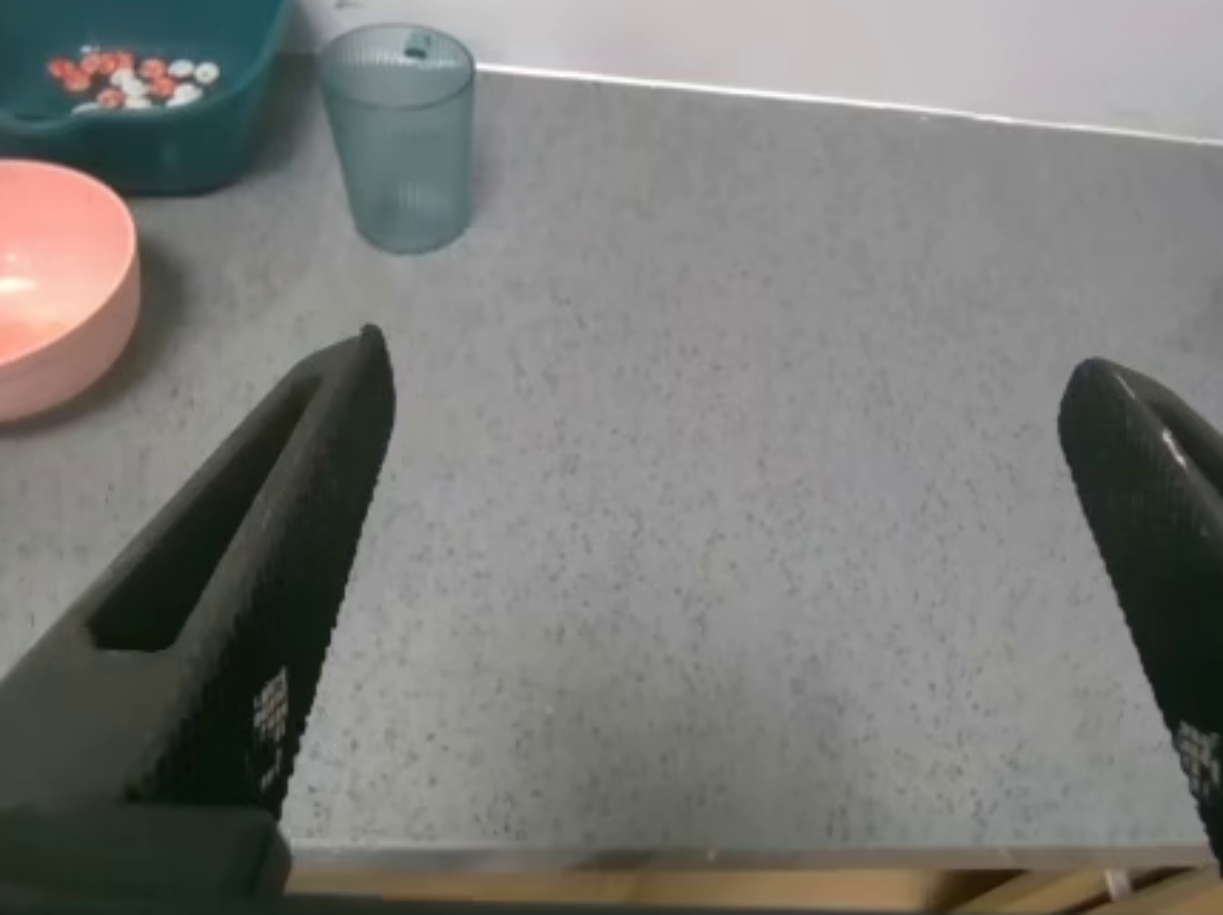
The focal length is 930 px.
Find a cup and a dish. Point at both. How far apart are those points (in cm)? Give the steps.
Cup: at (400, 132), depth ≈ 49.2 cm
Dish: at (81, 55), depth ≈ 63.1 cm
Offset across the image ≈ 27.6 cm
Depth offset = 63.1 − 49.2 = 13.9 cm
Distance = √(offset across the image² + depth offset²) = √(27.6² + 13.9²) = 30.9 cm
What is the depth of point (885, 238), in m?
0.637
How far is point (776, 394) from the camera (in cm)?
53.3
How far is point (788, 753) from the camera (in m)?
0.403
